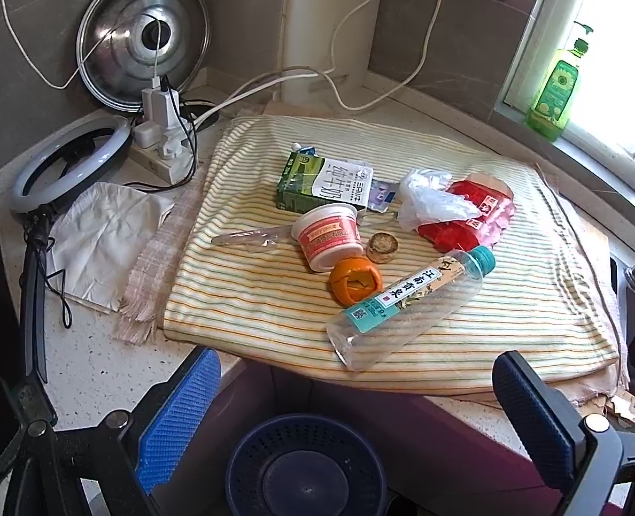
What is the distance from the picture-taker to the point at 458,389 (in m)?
0.27

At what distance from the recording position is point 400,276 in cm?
35.6

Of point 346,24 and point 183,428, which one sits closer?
point 183,428

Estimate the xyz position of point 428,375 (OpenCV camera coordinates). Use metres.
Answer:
(0.101, 0.109, 0.280)

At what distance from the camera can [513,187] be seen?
1.605 ft

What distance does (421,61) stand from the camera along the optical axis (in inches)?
24.46

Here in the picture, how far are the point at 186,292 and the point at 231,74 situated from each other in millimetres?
543

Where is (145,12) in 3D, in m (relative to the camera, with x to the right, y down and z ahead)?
(-0.335, -0.448, 0.419)

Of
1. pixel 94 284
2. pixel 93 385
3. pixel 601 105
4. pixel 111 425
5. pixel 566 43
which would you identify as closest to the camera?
pixel 111 425

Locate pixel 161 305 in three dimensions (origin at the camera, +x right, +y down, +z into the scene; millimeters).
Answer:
(-158, 47, 305)

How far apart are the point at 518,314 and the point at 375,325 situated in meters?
0.19

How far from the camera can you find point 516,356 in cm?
8.9

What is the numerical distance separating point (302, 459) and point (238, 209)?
0.57m

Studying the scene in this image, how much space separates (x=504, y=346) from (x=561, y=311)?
12.0 centimetres

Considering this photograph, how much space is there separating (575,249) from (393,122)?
43.8 centimetres

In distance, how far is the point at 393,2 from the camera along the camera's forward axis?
1.865 feet

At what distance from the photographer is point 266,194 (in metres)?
0.41

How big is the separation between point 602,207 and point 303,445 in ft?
2.72

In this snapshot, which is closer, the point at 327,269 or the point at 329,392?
the point at 327,269

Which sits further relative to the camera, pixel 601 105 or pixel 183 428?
pixel 601 105

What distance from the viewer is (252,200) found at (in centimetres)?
40.5

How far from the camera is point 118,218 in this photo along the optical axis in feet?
1.27

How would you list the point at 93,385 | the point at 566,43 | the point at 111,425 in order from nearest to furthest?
the point at 111,425, the point at 93,385, the point at 566,43
